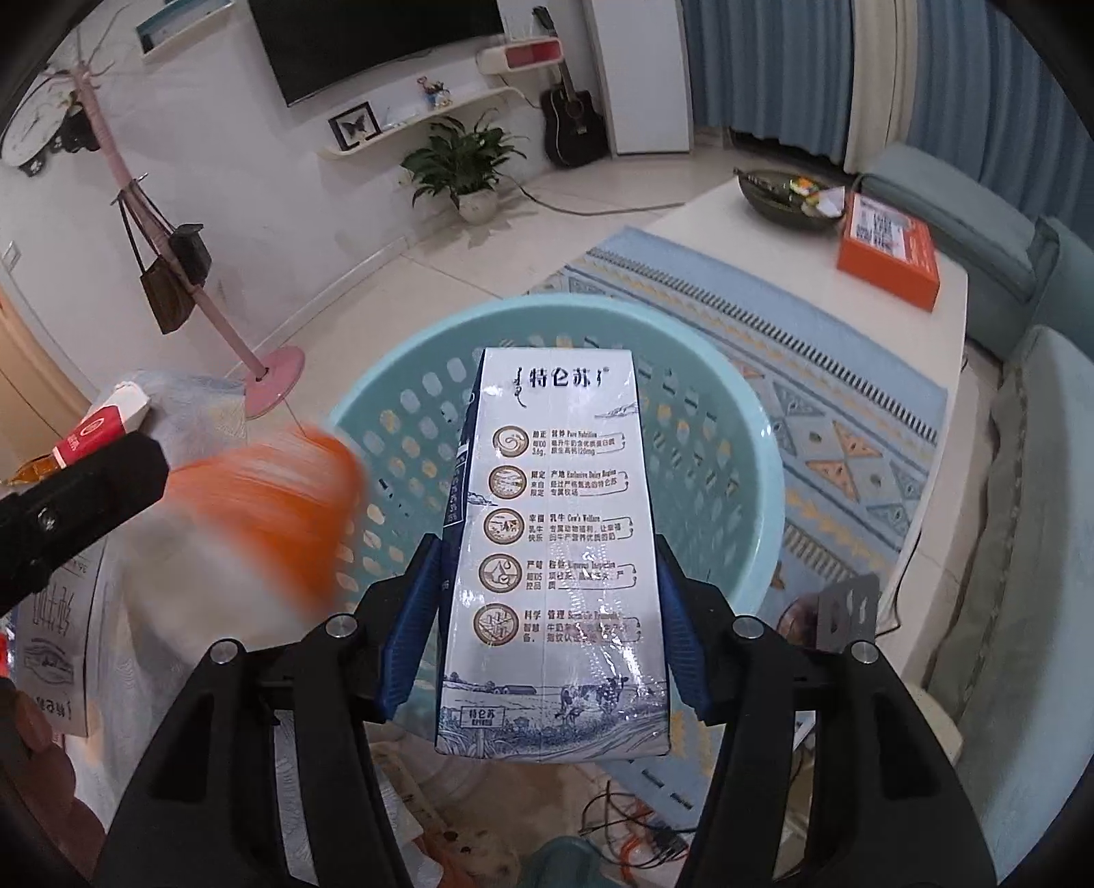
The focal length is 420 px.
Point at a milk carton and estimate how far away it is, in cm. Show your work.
Position in the image: (551, 547)
Edges: (458, 553), (654, 557)
Size in pixels = sqrt((654 - 458)**2 + (557 - 553)**2) = 196 px
True size ~ 5.3 cm
Distance from the camera = focal length * true size / size in pixels = 420 * 5.3 / 196 = 11.4 cm
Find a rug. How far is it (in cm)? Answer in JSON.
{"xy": [855, 410], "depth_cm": 45.5}
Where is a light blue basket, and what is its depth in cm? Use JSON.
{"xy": [739, 424], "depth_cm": 19.8}
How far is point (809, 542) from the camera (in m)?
0.39
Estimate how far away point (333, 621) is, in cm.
7.4
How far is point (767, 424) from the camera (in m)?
0.19
